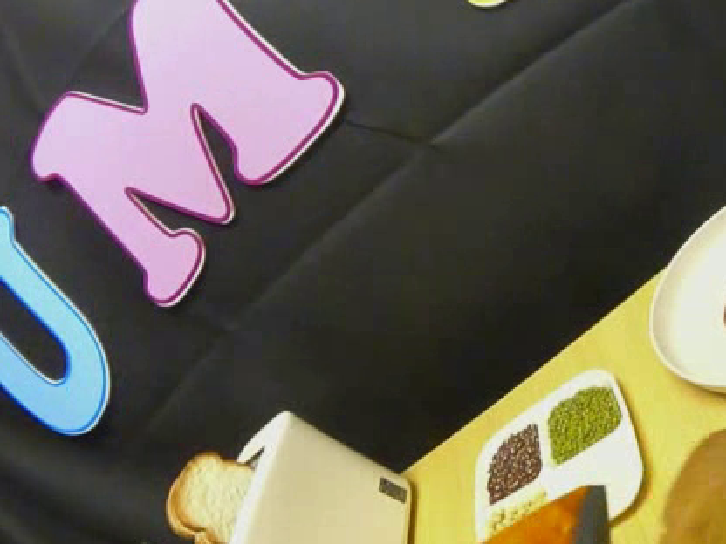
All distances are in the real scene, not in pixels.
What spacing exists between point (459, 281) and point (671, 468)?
0.363 m

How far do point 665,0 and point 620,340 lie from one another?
1.416 feet

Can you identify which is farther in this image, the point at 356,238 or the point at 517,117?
the point at 356,238

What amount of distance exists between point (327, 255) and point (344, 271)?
0.028 metres

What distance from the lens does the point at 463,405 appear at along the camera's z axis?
2.204 feet

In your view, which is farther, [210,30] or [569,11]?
[210,30]

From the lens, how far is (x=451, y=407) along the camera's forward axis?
674 millimetres

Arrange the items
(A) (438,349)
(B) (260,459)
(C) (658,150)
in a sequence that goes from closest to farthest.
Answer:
1. (B) (260,459)
2. (C) (658,150)
3. (A) (438,349)

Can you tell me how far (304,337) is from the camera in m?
0.665

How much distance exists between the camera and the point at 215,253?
0.645 m

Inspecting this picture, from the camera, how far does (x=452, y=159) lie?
57.9 centimetres

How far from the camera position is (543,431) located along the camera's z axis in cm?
41.6

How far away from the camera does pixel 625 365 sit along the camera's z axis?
15.72 inches

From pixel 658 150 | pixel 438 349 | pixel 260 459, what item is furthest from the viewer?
pixel 438 349

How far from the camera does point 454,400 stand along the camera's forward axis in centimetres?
67.0

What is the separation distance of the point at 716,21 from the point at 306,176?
504 mm

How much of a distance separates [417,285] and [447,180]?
0.134 meters

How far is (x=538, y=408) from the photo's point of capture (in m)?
0.443

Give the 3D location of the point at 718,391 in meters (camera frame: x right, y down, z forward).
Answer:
(0.203, 0.086, 0.276)

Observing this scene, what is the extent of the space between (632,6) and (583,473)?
21.03 inches

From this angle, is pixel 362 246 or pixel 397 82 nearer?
pixel 397 82

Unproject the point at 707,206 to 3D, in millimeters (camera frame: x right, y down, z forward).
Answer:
(395, -88, 554)

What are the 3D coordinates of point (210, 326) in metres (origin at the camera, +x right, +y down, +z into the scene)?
(-0.198, 0.074, 0.677)
